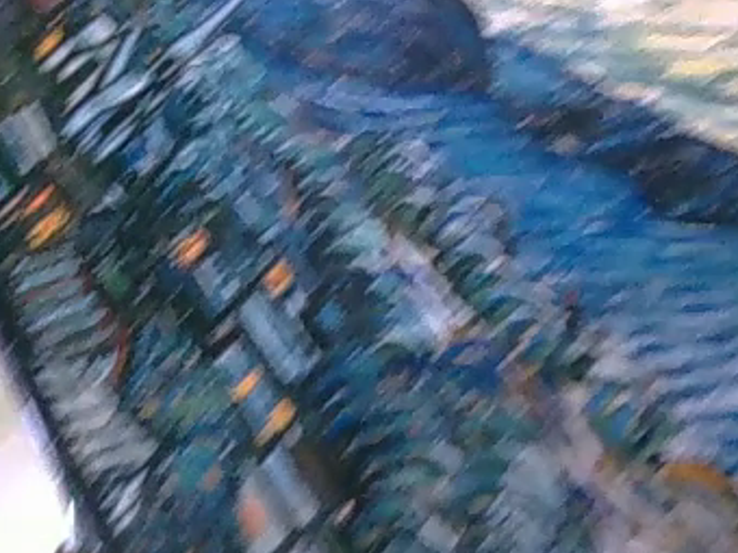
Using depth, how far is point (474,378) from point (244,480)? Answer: Just about 2.7 centimetres.
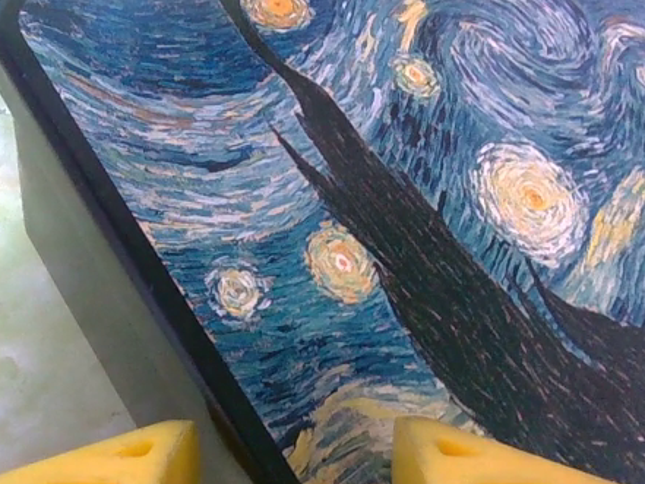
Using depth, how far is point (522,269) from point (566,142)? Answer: Just about 4.3 centimetres.
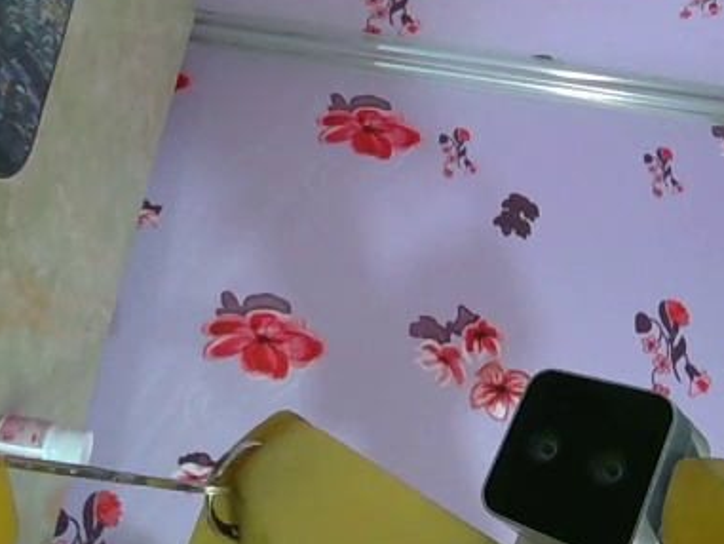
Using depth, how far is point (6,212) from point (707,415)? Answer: Just about 67.7 centimetres.
